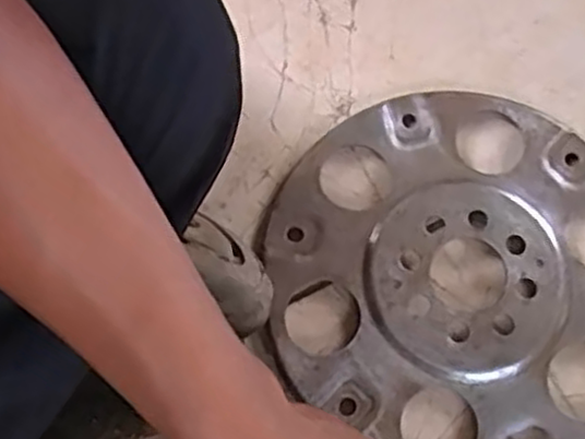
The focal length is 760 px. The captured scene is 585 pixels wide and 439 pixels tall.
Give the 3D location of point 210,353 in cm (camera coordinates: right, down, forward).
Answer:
(-3.3, 5.4, 30.5)

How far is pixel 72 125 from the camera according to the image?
292mm

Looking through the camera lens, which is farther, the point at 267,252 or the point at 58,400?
the point at 267,252

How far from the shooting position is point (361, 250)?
507 millimetres

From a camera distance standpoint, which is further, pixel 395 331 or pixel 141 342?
pixel 395 331

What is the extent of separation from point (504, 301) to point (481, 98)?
0.149 m

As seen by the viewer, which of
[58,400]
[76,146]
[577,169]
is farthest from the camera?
[577,169]

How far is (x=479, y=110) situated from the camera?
0.544 m

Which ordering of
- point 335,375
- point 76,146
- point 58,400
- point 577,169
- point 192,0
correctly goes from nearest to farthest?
point 76,146
point 192,0
point 58,400
point 335,375
point 577,169

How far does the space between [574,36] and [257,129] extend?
25.1 centimetres

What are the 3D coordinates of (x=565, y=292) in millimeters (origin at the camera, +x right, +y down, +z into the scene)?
(180, 48, 500)

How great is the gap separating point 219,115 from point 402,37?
0.800 ft

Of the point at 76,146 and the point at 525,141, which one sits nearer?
the point at 76,146

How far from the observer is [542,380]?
48.5cm

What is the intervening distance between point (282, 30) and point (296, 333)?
0.226 meters

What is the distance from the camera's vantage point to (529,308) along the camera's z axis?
19.36 inches

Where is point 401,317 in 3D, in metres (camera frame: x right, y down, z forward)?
(0.070, 0.063, 0.488)

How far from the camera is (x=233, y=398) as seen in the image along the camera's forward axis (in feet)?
1.015

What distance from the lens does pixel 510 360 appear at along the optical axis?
0.484 meters

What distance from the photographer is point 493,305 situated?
49.6 cm

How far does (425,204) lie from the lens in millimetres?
512

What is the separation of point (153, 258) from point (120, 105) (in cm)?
7.6

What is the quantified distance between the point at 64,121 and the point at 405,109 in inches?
12.02
